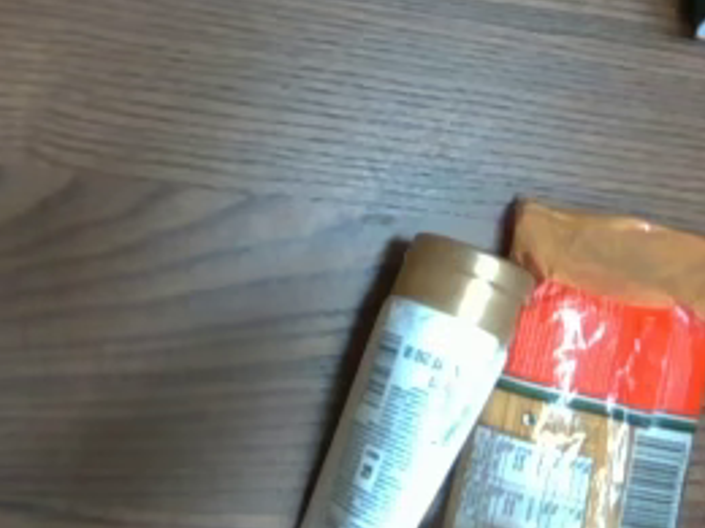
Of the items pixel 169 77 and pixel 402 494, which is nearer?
pixel 402 494

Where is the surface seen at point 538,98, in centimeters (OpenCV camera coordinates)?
(7.6, -6.8, 35.5)

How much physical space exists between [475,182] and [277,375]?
0.355ft

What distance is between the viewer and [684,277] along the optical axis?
0.344 metres

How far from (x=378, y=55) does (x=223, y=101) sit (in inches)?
2.52

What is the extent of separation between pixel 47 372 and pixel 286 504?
0.102m

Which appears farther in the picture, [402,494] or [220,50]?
[220,50]

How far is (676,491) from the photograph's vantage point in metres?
0.338

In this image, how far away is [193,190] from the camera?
0.337 m

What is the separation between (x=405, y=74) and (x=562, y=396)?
0.451 feet

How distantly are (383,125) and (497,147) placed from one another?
4.7 centimetres

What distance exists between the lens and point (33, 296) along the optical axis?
1.081ft

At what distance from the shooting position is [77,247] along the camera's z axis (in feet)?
1.087

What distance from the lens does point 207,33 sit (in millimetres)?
337

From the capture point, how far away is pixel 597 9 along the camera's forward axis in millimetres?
359

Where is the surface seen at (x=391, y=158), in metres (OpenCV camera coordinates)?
(0.016, -0.042, 0.347)

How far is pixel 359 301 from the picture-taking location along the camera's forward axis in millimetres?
346

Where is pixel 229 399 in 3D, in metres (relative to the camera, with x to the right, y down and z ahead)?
(-0.046, 0.050, 0.340)

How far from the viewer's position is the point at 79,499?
0.333 meters

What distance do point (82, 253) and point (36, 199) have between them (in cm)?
2.6
